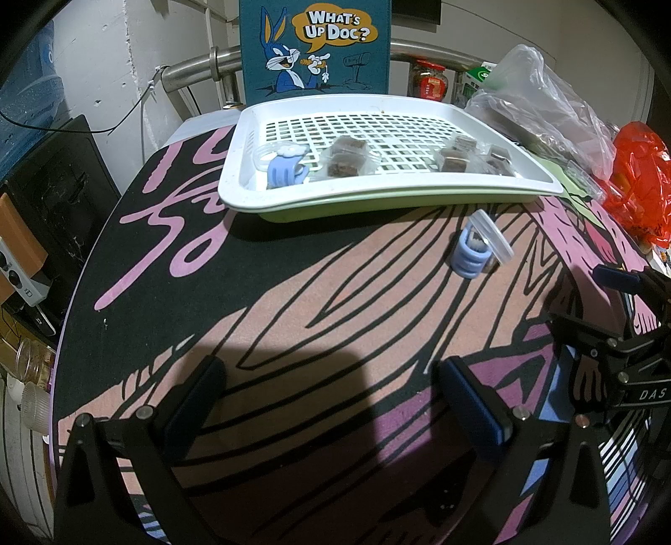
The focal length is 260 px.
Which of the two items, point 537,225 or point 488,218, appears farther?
point 537,225

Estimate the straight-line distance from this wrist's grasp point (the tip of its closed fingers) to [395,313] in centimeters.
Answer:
3.8

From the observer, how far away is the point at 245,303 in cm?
13.5

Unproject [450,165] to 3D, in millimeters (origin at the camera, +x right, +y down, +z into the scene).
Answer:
(99, -99, 184)

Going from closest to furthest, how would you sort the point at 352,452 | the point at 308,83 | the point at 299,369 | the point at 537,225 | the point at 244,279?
1. the point at 352,452
2. the point at 299,369
3. the point at 244,279
4. the point at 537,225
5. the point at 308,83

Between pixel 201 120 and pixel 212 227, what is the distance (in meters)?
0.375

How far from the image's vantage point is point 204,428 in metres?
0.093

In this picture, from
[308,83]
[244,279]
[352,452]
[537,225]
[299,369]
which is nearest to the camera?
[352,452]

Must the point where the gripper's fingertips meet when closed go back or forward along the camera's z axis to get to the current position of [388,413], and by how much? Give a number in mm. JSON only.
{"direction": "back", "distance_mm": 30}

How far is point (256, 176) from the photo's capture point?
0.628ft

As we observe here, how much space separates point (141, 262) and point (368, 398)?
177 mm

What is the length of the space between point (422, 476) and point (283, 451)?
0.198 ft

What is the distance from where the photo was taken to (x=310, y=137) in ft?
0.791

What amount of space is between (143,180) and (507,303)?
14.90 inches

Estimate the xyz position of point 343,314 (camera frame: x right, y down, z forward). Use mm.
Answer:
(6, 16, 131)

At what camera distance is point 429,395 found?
0.342ft

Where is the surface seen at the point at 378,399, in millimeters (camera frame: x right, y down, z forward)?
(20, 51, 104)

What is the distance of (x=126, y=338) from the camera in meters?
0.117

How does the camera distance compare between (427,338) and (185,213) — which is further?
(185,213)

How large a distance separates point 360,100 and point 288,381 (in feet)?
1.165

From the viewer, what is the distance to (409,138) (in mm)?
248

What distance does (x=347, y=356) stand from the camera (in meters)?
0.117

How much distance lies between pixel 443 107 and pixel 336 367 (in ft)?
1.329

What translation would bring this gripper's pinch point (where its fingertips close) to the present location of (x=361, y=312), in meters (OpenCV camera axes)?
(0.015, -0.020, 0.001)

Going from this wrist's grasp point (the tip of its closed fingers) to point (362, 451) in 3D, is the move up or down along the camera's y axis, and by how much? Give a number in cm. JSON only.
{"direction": "down", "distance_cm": 3.5}

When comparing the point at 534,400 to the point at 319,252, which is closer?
the point at 534,400

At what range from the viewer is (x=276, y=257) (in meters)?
0.154
